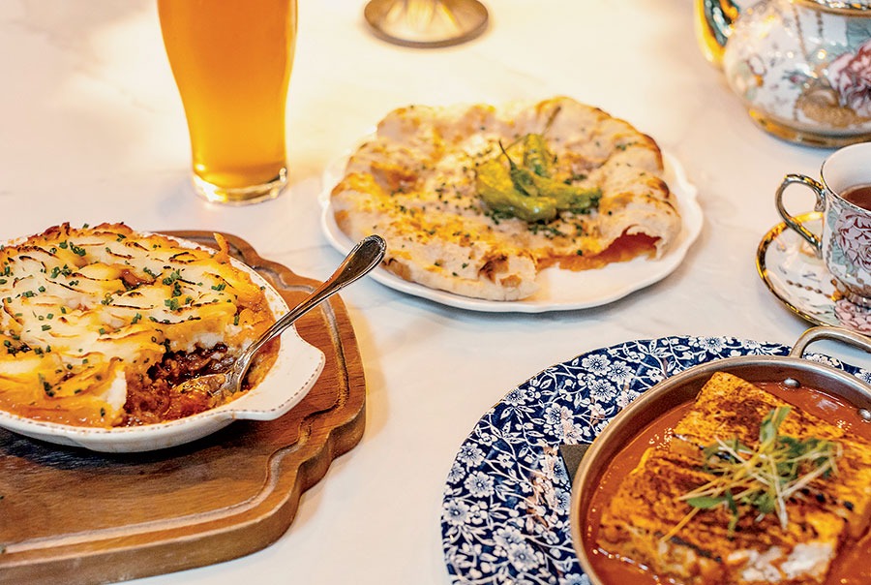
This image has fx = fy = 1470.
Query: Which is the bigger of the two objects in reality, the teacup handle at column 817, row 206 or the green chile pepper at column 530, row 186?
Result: It'd be the green chile pepper.
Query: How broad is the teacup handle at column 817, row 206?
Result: Approximately 2.9 cm.
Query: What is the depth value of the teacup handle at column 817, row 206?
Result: Roughly 88.6 cm from the viewpoint.
